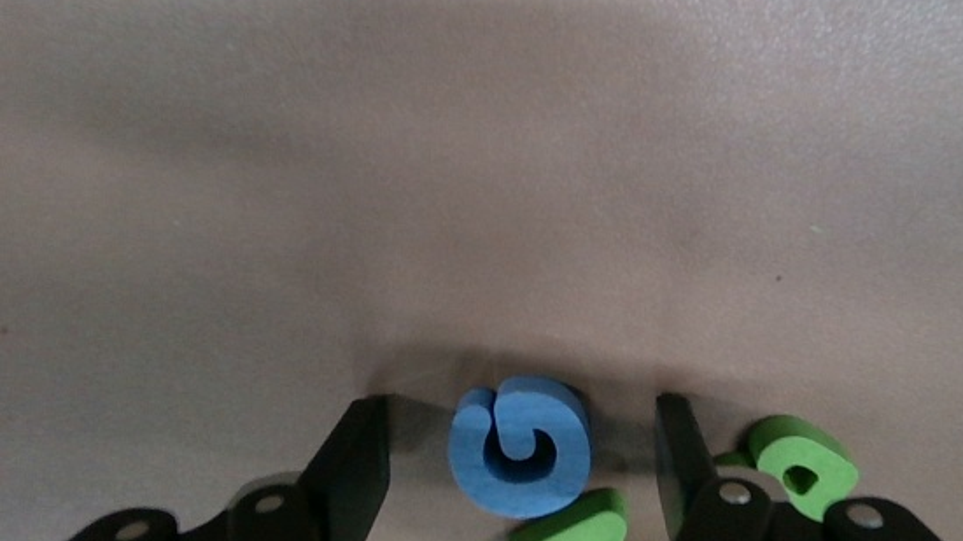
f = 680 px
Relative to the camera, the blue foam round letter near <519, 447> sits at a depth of 15 cm.
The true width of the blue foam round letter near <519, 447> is 3 cm.
